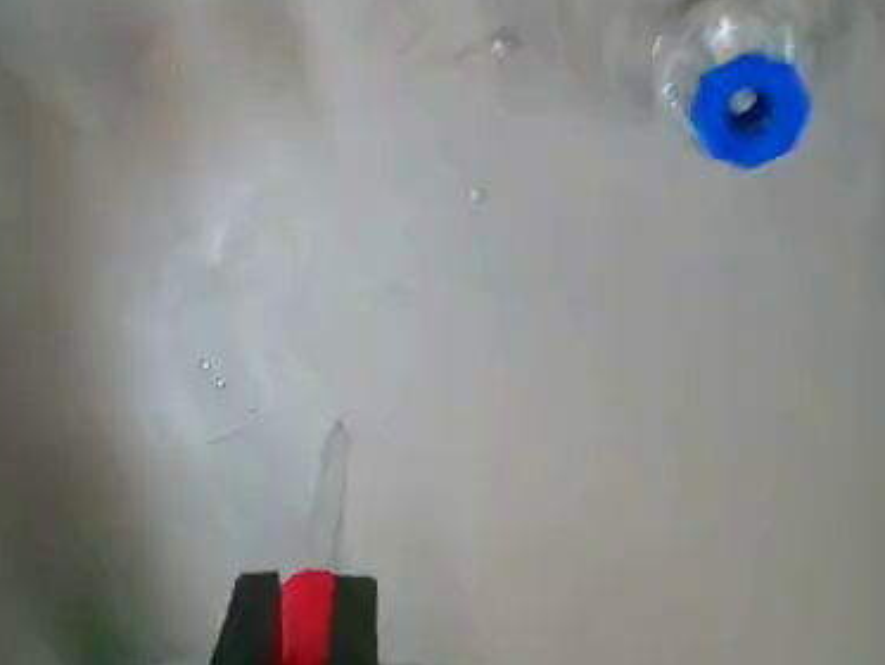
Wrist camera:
Distance from the fingertips to the red rubber bulb at column 304, row 661: 0.7 inches.
